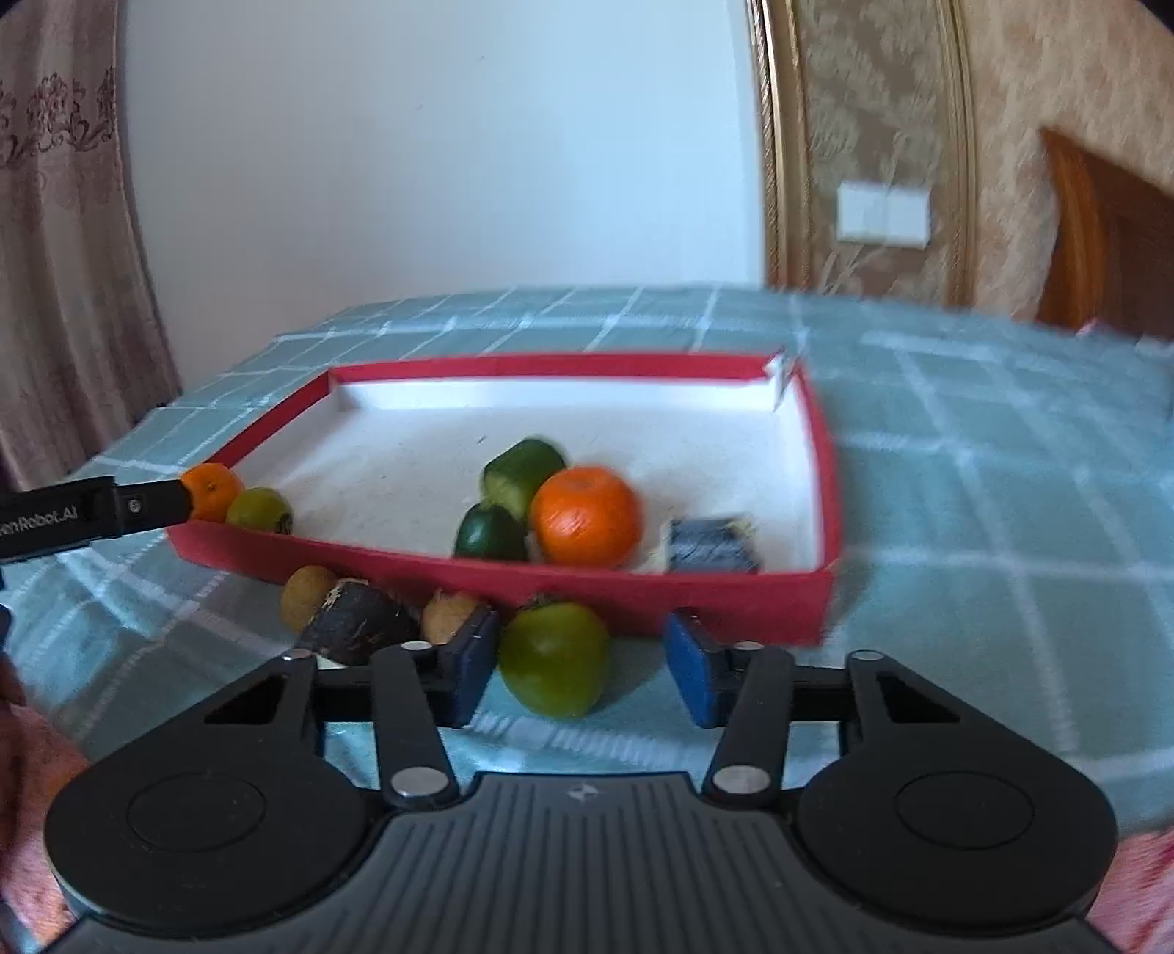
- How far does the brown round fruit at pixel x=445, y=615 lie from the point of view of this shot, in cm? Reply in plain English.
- The brown round fruit at pixel x=445, y=615 sits about 16.7 centimetres away.
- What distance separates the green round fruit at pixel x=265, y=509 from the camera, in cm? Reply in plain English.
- Roughly 22.0 centimetres.
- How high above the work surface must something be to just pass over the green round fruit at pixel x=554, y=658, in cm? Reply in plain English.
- It reaches 2.9 centimetres.
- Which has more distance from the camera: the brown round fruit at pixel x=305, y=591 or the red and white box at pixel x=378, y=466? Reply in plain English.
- The more distant is the red and white box.
